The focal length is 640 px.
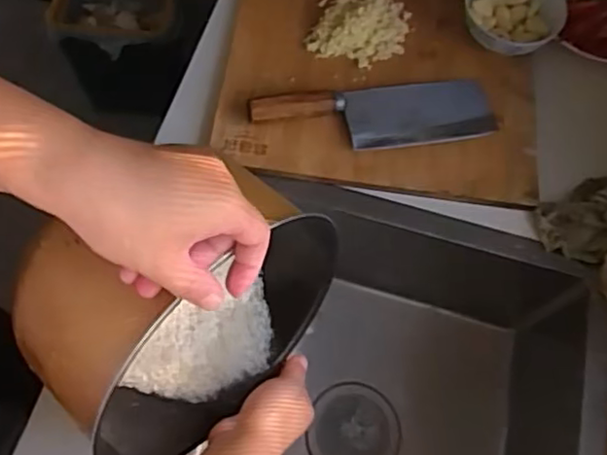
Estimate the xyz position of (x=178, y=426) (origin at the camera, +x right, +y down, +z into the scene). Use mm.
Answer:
(-104, 163, 546)

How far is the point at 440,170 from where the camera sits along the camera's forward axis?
0.671 metres

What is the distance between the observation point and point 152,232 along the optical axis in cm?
32.9

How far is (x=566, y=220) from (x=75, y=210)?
1.666 feet

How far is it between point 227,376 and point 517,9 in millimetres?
514

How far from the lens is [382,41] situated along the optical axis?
2.336 feet

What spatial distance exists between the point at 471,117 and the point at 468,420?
449 millimetres

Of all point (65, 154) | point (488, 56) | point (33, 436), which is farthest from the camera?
point (488, 56)

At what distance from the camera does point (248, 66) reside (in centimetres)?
70.3

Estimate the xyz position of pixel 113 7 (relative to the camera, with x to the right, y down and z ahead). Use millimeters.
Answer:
(-425, -494, 1384)

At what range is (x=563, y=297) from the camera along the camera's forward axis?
2.270 feet

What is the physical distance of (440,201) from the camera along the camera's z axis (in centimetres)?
66.8

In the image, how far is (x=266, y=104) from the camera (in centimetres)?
65.6

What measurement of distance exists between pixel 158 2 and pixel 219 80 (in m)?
0.780

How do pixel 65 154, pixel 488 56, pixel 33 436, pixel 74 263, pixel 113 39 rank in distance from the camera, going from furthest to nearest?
pixel 113 39, pixel 488 56, pixel 33 436, pixel 74 263, pixel 65 154

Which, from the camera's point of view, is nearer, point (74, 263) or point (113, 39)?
point (74, 263)

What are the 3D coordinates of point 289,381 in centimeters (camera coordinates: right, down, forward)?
(-1.2, 12.8, 55.0)

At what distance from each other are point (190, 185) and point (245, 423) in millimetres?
249

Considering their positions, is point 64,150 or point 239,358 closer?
point 64,150

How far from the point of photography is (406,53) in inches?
28.22

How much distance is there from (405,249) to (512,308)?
0.165 metres

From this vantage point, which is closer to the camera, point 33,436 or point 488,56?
point 33,436

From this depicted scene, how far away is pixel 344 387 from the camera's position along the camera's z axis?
2.610ft
